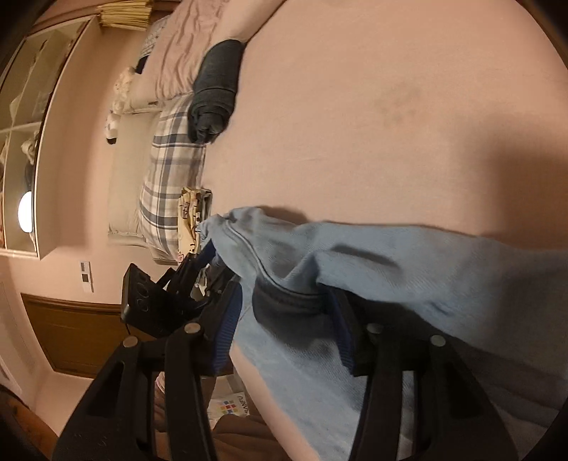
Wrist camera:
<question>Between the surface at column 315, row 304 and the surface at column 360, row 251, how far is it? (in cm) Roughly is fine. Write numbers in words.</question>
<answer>Four centimetres</answer>
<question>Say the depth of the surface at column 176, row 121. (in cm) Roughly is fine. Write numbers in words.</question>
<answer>Fifty-six centimetres</answer>
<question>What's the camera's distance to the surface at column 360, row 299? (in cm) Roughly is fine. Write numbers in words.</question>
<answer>Ten centimetres</answer>
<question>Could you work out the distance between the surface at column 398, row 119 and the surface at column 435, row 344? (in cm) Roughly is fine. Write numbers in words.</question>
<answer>Twelve centimetres</answer>
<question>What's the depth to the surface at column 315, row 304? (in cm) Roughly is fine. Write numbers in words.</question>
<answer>Twelve centimetres</answer>
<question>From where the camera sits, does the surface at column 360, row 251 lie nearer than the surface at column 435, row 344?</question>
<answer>No</answer>
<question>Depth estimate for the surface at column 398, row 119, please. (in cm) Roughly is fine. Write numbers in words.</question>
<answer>Ten centimetres</answer>
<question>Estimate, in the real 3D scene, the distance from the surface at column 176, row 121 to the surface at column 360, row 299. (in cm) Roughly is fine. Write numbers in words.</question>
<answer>Seventy centimetres</answer>
